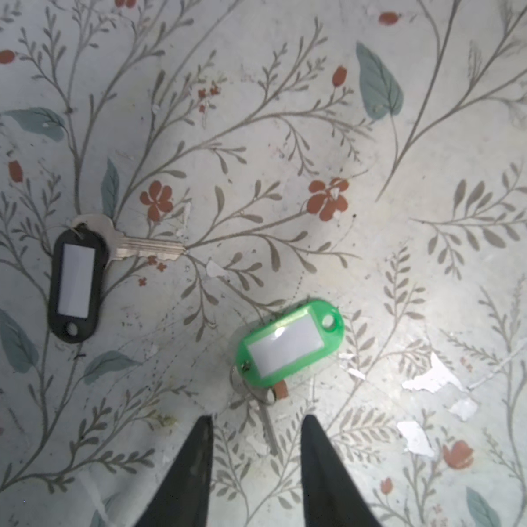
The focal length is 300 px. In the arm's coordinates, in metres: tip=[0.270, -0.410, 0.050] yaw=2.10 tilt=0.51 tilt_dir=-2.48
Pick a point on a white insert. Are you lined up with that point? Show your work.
White insert: pixel (75, 282)
Spot straight below the gripper: (258, 390)
Error right in the image ≈ -0.081 m
Error up in the image ≈ 0.045 m
Image right, in the arm's axes = (cos(yaw), sin(yaw)) = (cos(2.10), sin(2.10)) = (-0.505, 0.863)
Image up, in the arm's axes = (-sin(yaw), cos(yaw)) = (-0.863, -0.505)
Move = error right · image right + error up · image up = -0.081 · (-0.505, 0.863) + 0.045 · (-0.863, -0.505) = (0.002, -0.093) m
Goal = tip + move = (0.270, -0.410) + (0.002, -0.093) = (0.272, -0.503) m
Length of the move = √(0.002² + (-0.093)²) = 0.093 m
Lined up (within 0.02 m)? 0.093 ≥ 0.02, so no
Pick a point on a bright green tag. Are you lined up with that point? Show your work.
Bright green tag: pixel (288, 348)
Spot straight below the gripper: (258, 390)
Error right in the image ≈ 0.013 m
Error up in the image ≈ 0.018 m
Image right, in the arm's axes = (cos(yaw), sin(yaw)) = (cos(2.10), sin(2.10)) = (-0.505, 0.863)
Image up, in the arm's axes = (-sin(yaw), cos(yaw)) = (-0.863, -0.505)
Move = error right · image right + error up · image up = 0.013 · (-0.505, 0.863) + 0.018 · (-0.863, -0.505) = (-0.022, 0.002) m
Goal = tip + move = (0.270, -0.410) + (-0.022, 0.002) = (0.248, -0.408) m
Length of the move = √((-0.022)² + 0.002²) = 0.022 m
Lined up (within 0.02 m)? 0.022 ≥ 0.02, so no
